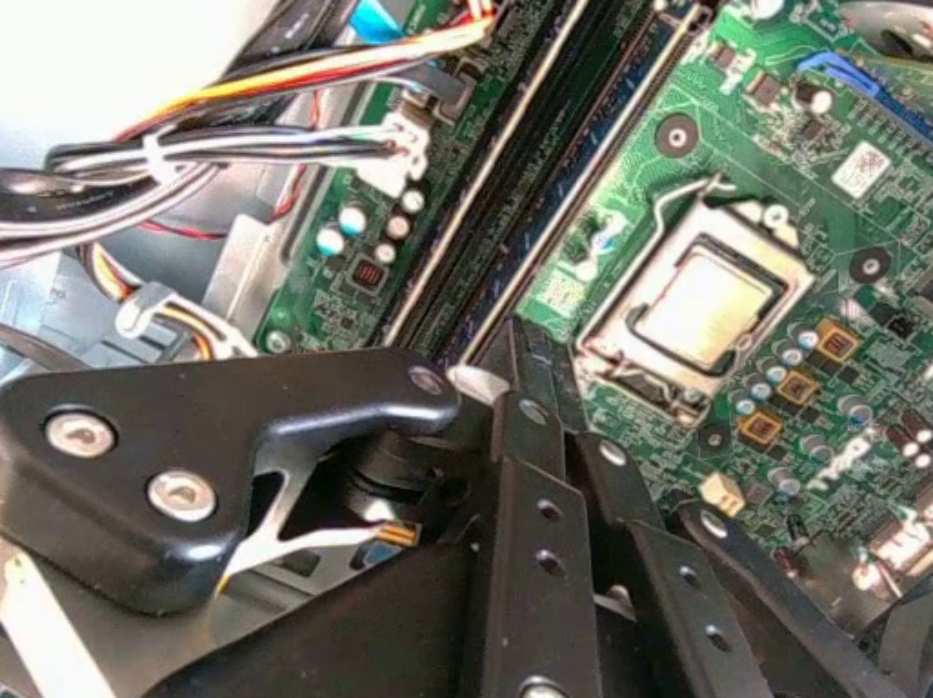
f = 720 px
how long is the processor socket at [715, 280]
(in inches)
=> ~2.8 in
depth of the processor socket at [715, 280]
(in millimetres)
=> ~220 mm
